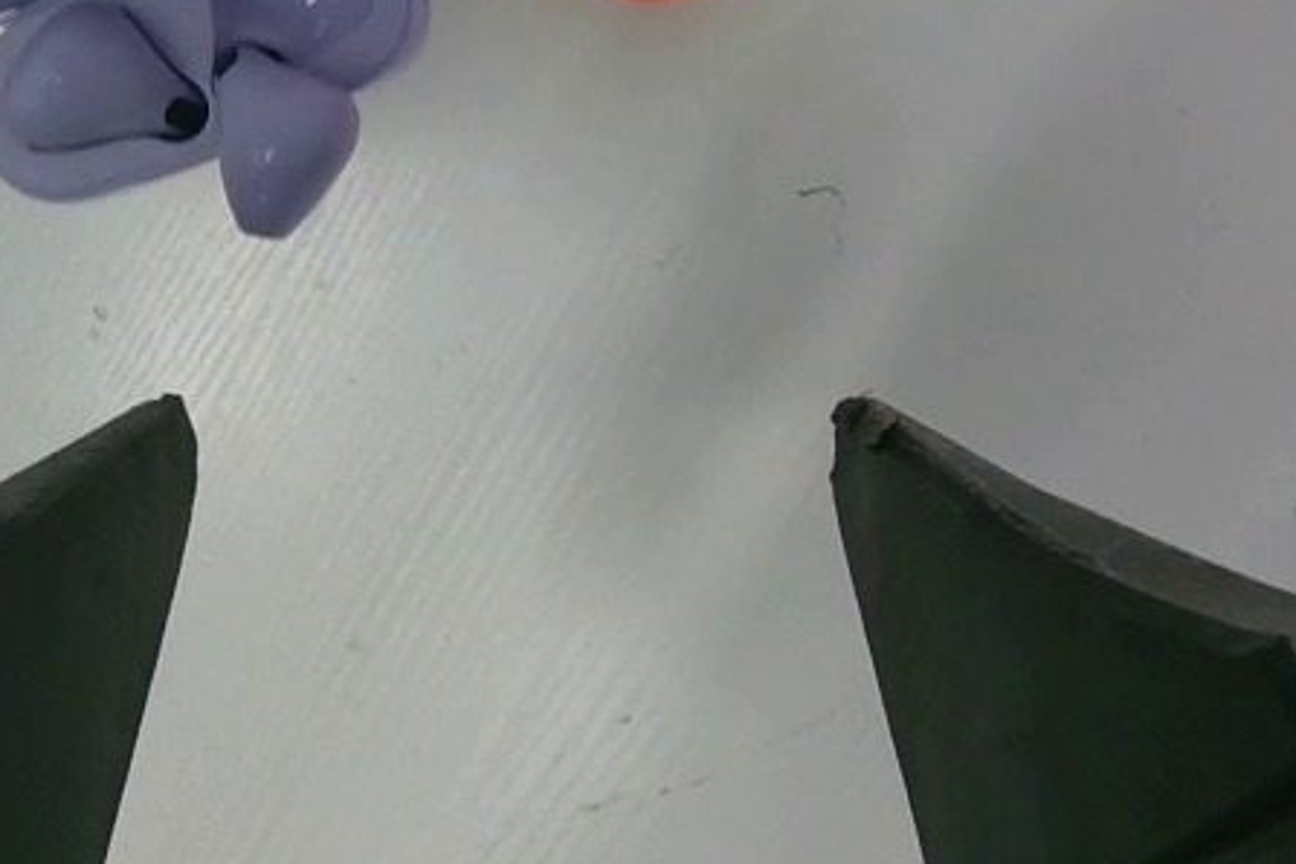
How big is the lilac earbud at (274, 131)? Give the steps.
Actual size ≈ 1.6 cm
Edges: (234, 217), (303, 73)
Size in pixels = sqrt((303 - 234)^2 + (217 - 73)^2) = 160 px
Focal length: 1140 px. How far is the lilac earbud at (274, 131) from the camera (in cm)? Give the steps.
Distance from the camera = focal length * actual size / size in pixels = 1140 * 1.6 / 160 = 11.4 cm
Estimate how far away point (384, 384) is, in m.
0.276
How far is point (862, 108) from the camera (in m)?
0.258
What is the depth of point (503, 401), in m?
0.273
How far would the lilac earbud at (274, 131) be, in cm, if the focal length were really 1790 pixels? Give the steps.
Distance from the camera = focal length * actual size / size in pixels = 1790 * 1.6 / 160 = 17.9 cm
